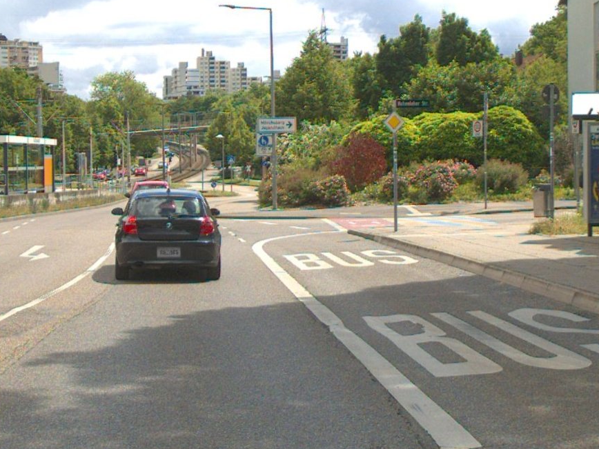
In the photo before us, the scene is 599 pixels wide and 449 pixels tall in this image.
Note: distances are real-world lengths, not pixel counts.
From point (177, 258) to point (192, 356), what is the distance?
23.0ft

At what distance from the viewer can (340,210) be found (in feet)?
137

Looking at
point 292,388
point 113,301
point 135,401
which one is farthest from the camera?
point 113,301

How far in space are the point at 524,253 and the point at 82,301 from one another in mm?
7866

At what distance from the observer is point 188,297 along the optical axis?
1513 centimetres

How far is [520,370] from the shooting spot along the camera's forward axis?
9165mm

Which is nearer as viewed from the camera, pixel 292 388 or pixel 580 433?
pixel 580 433

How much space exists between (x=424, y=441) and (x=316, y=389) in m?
1.65

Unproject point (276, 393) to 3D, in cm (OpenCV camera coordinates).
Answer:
(-18, 121, 843)

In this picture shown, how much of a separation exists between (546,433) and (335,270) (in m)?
12.2

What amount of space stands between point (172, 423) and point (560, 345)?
449 cm

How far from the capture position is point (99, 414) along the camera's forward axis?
24.5ft

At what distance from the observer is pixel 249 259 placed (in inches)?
869

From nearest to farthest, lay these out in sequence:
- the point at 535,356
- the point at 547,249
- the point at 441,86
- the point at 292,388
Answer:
the point at 292,388 → the point at 535,356 → the point at 547,249 → the point at 441,86

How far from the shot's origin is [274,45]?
4615 cm

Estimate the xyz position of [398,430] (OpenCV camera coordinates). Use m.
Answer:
(0.63, 1.25, 7.22)

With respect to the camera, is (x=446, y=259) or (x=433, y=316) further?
(x=446, y=259)

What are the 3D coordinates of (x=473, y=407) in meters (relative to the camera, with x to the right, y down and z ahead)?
(1.21, 1.21, 7.89)

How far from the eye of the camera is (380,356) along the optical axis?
1005 centimetres

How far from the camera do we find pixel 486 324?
1187cm

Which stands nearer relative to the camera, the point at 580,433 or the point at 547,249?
the point at 580,433

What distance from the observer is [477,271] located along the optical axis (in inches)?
687

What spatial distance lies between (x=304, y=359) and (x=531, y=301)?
15.3ft
